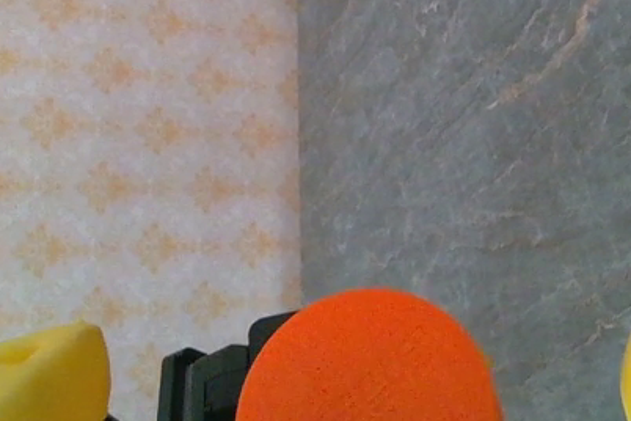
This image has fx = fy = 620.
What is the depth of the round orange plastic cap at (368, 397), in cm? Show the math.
Actual size ≈ 4.8 cm
Edge pixels: (240, 397), (496, 397)
Apparent size = 496 - 240 = 256 px
Depth = focal length × actual size / apparent size = 620 × 4.8 / 256 = 11.6 cm
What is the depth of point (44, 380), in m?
0.075
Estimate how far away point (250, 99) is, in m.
0.828
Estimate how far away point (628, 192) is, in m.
0.344
